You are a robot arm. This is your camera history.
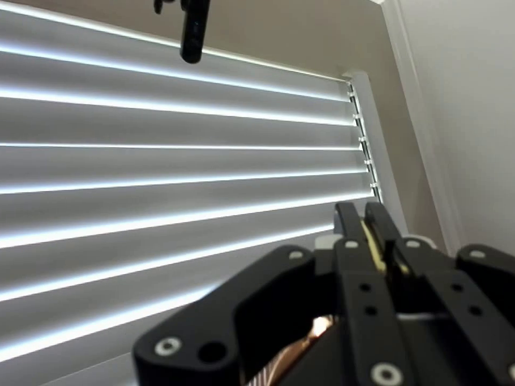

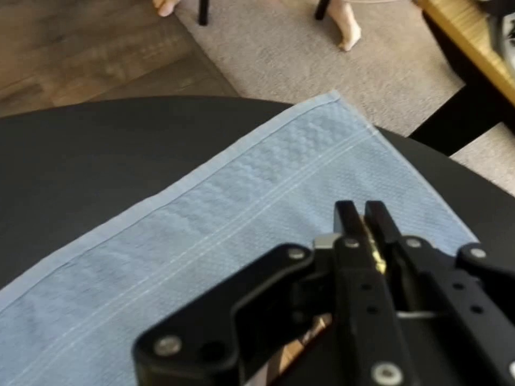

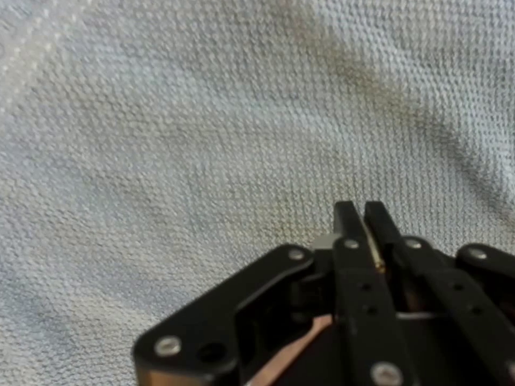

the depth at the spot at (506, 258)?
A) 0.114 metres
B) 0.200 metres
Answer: A)
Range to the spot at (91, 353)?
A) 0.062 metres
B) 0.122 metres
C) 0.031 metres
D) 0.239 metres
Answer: D)
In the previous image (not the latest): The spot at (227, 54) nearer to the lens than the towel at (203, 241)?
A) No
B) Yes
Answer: A)
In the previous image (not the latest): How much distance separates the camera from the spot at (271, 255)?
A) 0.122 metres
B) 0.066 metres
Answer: A)
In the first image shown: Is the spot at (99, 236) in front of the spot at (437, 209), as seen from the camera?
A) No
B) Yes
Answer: B)
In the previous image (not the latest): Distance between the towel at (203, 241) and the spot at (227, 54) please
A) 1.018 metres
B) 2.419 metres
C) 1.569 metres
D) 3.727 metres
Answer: A)
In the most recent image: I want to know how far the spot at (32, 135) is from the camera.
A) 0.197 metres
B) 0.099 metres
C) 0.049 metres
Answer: A)
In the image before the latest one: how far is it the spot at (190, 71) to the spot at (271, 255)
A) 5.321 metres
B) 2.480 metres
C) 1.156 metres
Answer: C)
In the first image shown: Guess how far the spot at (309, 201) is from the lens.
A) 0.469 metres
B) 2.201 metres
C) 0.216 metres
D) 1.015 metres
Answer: D)
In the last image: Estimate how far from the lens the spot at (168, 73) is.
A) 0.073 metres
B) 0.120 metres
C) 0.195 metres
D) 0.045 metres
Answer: C)
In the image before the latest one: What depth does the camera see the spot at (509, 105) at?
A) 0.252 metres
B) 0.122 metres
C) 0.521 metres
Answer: C)
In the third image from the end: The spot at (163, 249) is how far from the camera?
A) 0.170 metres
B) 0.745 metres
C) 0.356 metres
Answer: B)
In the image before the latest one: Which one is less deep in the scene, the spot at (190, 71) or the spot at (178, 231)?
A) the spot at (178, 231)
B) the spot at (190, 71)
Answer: A)
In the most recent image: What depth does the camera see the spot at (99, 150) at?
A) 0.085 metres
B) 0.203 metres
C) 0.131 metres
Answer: B)
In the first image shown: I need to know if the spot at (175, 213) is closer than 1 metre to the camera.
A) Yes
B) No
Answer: A)
